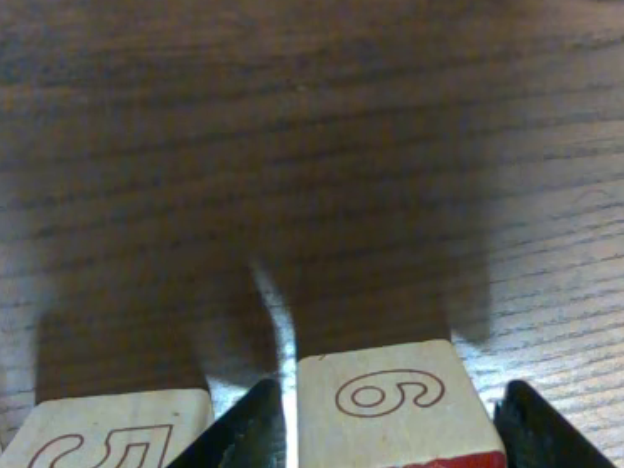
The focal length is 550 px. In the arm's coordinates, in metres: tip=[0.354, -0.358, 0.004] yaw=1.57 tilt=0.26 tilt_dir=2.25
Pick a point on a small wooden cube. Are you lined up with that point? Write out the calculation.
Small wooden cube: pixel (403, 452)
Spot straight below the gripper: (381, 413)
Offset right in the picture ≈ 0.000 m
Offset up in the picture ≈ 0.006 m (measured in the arm's xy plane; from this camera angle, the point appears below the landing spot)
Picture right, in the arm's axes = (cos(yaw), sin(yaw)) = (cos(1.57), sin(1.57)) = (0.001, 1.000)
Picture up, in the arm's axes = (-sin(yaw), cos(yaw)) = (-1.000, 0.001)
Move = offset right × picture right + offset up × picture up = 0.000 × (0.001, 1.000) + 0.006 × (-1.000, 0.001) = (-0.006, 0.000) m
Goal = tip + move = (0.354, -0.358) + (-0.006, 0.000) = (0.348, -0.358) m
Length of the move = √((-0.006)² + 0.000²) = 0.006 m
Lined up (within 0.02 m)? 0.006 < 0.02, so yes
